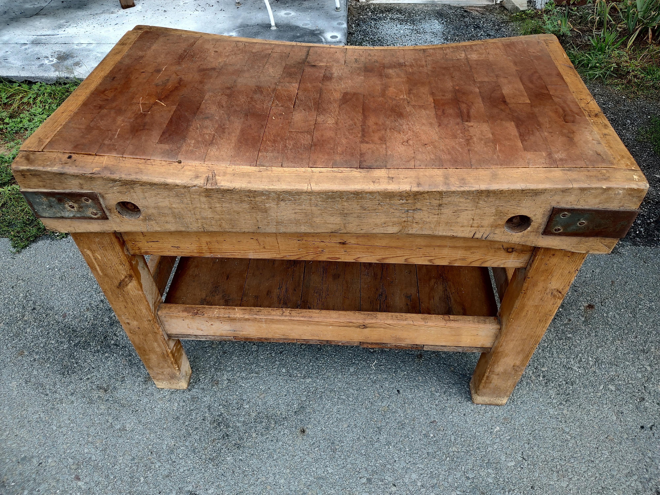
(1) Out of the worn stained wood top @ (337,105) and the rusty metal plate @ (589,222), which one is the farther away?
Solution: worn stained wood top
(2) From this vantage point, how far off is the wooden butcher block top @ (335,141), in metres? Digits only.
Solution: 1.271
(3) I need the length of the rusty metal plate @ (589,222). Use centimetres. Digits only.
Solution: 16.6
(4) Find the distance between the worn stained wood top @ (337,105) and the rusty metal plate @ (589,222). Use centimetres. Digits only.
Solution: 57.3
